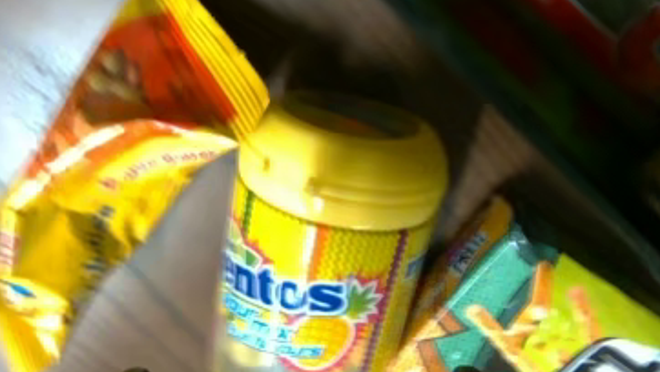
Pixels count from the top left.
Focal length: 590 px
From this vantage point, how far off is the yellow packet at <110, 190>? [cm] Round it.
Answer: 16
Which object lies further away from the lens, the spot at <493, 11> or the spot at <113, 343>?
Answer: spot at <113, 343>
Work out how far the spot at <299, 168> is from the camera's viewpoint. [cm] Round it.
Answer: 14
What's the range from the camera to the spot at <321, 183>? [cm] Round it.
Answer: 14
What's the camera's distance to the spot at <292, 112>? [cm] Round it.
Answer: 15
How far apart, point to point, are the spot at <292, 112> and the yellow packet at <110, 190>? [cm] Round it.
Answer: 6
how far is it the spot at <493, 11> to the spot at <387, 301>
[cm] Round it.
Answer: 8
